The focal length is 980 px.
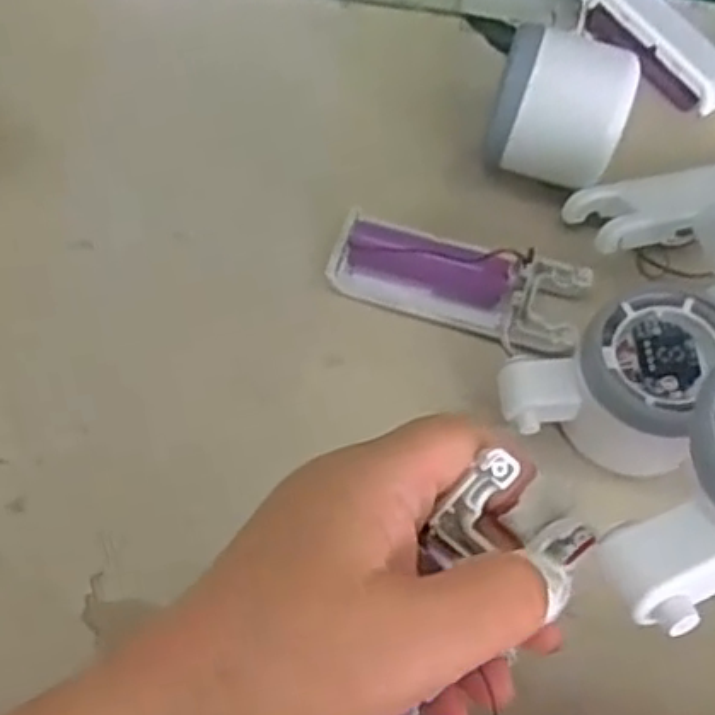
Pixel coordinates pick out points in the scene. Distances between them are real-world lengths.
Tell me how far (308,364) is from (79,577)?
0.127 meters

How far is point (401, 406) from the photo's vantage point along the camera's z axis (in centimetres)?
39.8

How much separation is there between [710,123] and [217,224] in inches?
9.60

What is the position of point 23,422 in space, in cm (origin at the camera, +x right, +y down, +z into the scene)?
(-12.8, 2.5, 36.6)

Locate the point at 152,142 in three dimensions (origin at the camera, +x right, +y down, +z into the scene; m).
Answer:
(-0.093, -0.095, 0.448)

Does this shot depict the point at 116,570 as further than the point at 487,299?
No

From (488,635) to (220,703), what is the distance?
0.060 metres

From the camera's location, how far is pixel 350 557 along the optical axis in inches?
8.31

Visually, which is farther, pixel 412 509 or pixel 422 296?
pixel 422 296

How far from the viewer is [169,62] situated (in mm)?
469

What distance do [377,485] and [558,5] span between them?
1.204ft

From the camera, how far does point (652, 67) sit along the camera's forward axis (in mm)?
481

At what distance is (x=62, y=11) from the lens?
473 millimetres

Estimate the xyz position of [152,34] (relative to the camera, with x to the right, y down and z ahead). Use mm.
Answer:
(-97, -149, 473)

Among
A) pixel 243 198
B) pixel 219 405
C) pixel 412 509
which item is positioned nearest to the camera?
pixel 412 509

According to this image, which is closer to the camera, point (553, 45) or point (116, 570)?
point (116, 570)

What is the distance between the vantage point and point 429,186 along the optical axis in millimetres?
454

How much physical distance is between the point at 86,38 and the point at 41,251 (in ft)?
0.382

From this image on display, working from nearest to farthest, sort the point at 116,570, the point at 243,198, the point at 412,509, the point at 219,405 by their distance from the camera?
1. the point at 412,509
2. the point at 116,570
3. the point at 219,405
4. the point at 243,198

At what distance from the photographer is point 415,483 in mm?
234

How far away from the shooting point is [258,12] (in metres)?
0.486

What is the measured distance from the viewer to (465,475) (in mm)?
247

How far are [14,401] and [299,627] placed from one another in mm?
210
